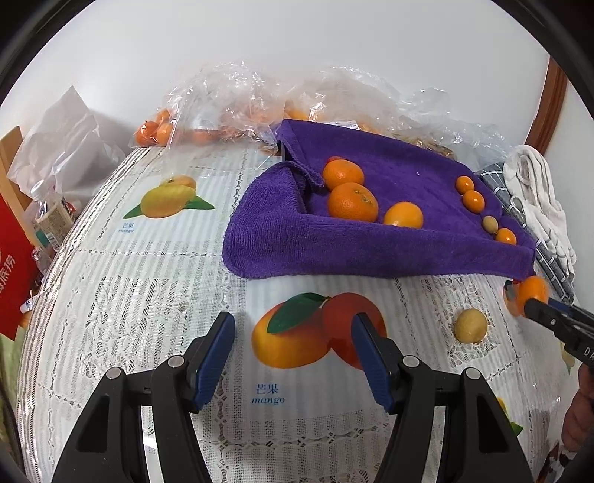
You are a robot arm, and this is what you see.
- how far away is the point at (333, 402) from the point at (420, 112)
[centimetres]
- approx. 43.1 cm
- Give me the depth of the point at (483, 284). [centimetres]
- approx. 17.0 cm
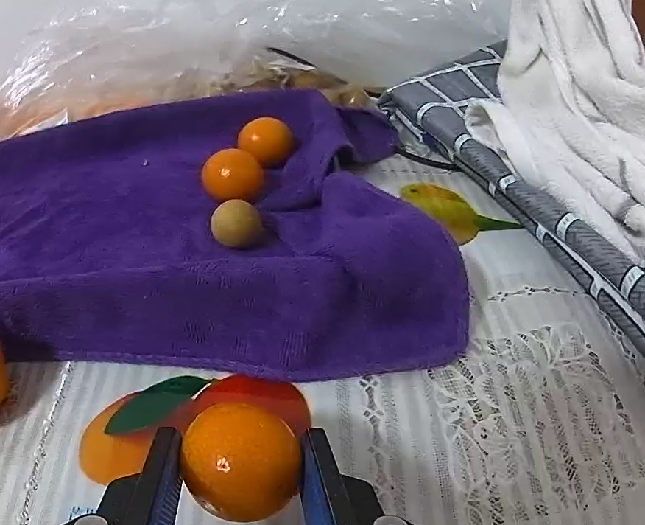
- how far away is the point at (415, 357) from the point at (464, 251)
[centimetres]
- approx. 8.1 cm
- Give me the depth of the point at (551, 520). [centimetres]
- approx. 11.5 cm
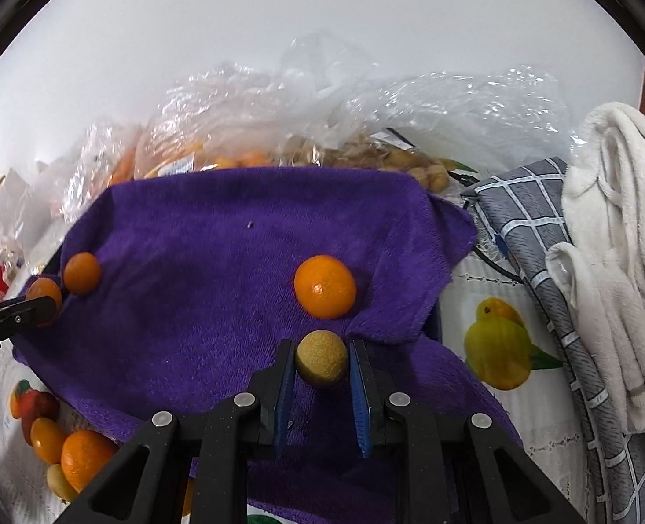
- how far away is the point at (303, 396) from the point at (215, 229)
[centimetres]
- approx. 15.3 cm
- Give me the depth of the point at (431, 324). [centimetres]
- approx. 11.6 cm
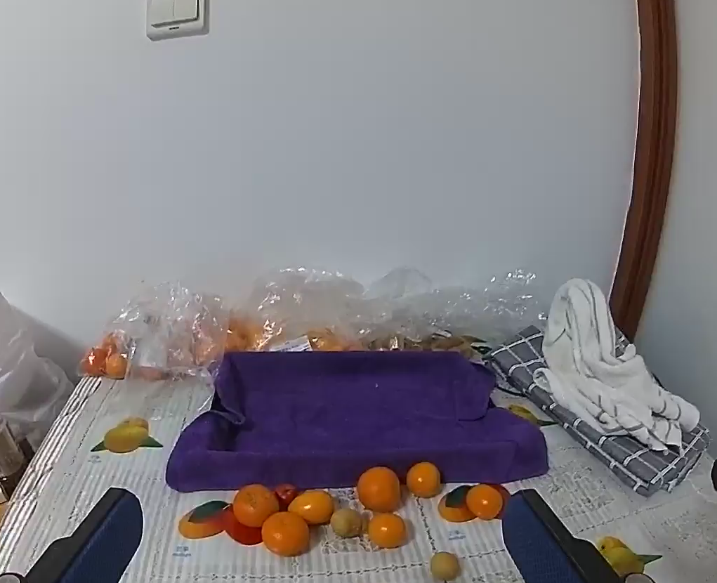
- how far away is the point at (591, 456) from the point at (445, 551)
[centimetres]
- approx. 24.6 cm
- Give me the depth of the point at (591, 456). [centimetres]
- approx. 44.7 cm
